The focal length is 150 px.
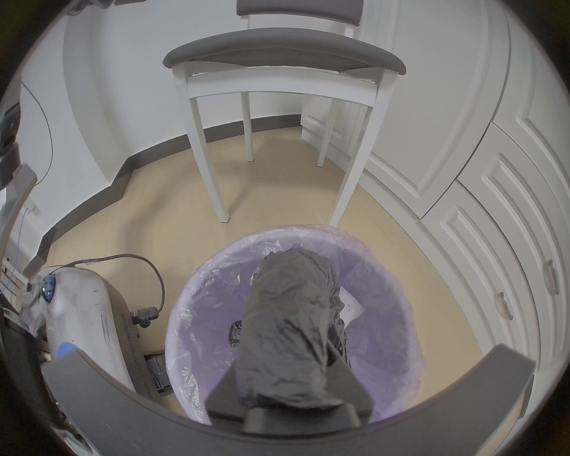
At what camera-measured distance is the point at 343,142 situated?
594 millimetres

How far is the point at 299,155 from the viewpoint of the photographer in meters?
0.747

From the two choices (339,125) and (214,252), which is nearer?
(214,252)

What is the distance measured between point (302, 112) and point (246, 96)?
41.6 centimetres

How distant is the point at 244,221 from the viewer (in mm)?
479

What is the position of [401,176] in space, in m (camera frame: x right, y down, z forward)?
(0.389, -0.172, 0.422)

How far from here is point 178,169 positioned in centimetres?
65.6

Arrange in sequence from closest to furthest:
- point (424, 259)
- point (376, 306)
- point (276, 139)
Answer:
point (376, 306)
point (424, 259)
point (276, 139)

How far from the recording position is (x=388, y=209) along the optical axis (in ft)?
1.723

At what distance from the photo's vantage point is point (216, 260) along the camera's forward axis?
5.63 inches

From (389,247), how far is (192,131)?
615mm

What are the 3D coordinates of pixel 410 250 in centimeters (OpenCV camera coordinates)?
(43.0, 7.7, 43.6)

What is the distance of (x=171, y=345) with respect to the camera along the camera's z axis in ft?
0.293

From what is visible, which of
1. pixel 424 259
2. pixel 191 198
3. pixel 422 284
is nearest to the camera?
pixel 422 284

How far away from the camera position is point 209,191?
369 mm

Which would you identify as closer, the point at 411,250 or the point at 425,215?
the point at 425,215

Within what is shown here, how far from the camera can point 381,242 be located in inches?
17.87

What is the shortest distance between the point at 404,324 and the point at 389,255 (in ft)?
1.248

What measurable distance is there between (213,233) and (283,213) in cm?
23.2

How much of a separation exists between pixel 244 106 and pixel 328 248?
61.2 centimetres

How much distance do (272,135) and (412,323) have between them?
106.1 cm

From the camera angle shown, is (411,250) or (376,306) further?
(411,250)

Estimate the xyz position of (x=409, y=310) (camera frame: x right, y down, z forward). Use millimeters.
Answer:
(123, 81, 115)
